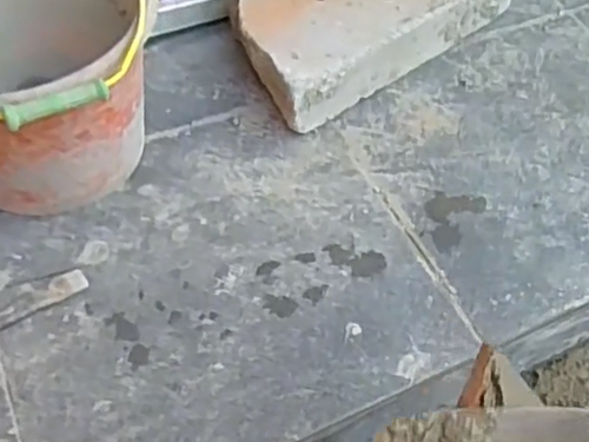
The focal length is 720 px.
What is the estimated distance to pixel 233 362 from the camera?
26.20 inches

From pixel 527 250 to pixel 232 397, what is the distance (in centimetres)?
33.6

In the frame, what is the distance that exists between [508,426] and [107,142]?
1.738 feet

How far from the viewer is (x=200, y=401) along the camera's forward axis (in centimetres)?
64.3

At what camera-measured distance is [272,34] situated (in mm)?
837

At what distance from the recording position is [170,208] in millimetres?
783

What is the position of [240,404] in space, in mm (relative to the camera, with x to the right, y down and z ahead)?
(-46, 163, 639)

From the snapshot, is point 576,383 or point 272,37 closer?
point 576,383

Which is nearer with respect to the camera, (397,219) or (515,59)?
(397,219)

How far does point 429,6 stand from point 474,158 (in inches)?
8.05

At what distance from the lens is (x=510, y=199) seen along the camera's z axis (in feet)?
2.552

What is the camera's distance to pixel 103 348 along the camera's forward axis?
67.7 cm

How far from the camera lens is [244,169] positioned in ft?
2.686

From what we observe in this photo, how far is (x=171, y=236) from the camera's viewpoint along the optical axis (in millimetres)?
757

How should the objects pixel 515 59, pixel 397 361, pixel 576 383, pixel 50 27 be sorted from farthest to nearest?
pixel 515 59
pixel 50 27
pixel 576 383
pixel 397 361

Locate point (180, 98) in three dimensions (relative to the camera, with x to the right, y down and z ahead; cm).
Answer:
(-13.3, -14.6, 89.1)

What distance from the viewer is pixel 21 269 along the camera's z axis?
0.733 m

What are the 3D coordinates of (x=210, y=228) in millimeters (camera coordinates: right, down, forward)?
(-85, 8, 764)

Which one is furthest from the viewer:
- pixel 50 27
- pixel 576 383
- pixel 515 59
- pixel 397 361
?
pixel 515 59

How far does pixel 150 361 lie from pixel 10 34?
0.404 metres

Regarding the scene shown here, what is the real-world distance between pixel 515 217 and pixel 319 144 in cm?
23.9

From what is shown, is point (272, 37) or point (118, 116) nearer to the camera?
point (118, 116)

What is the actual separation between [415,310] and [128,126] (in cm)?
34.3
